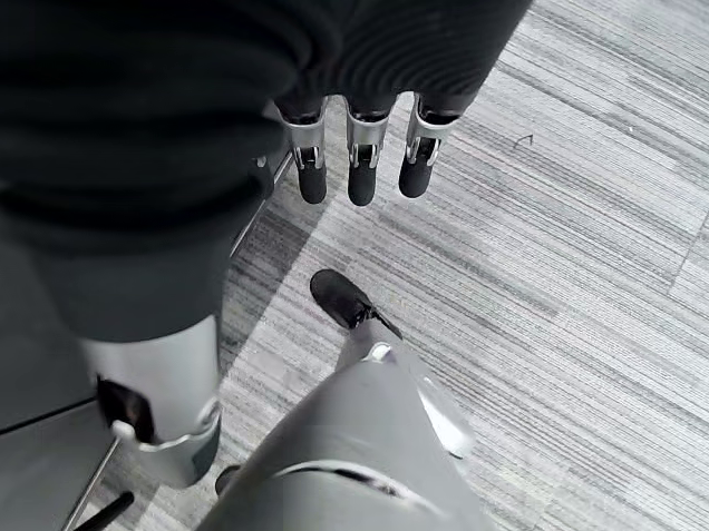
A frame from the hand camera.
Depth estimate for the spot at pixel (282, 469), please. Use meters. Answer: 0.11
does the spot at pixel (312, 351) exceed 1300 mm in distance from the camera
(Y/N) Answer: N
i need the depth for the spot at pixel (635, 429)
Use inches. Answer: 21
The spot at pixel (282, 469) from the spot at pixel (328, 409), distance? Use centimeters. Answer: 4
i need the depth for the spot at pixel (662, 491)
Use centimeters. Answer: 52
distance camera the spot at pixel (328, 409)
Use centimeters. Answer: 15
